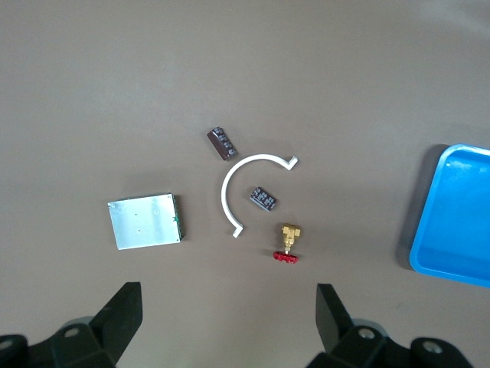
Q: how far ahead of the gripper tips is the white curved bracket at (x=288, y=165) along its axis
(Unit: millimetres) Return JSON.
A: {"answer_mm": 417}
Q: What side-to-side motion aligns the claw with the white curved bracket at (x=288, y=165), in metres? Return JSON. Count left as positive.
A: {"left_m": -0.088}
